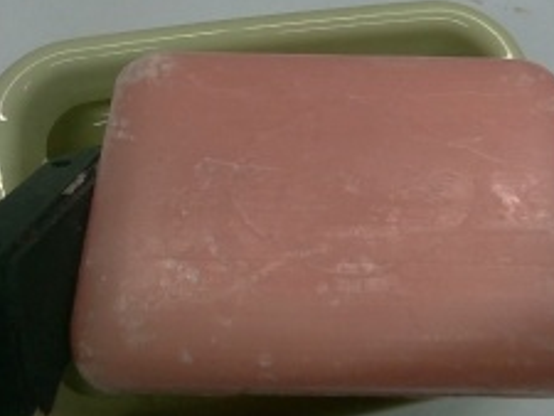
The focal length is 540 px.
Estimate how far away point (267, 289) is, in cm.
6.7
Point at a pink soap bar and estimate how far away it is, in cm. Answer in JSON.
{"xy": [348, 244], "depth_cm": 7.0}
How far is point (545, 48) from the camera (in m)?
0.165
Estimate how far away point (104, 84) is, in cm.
12.1
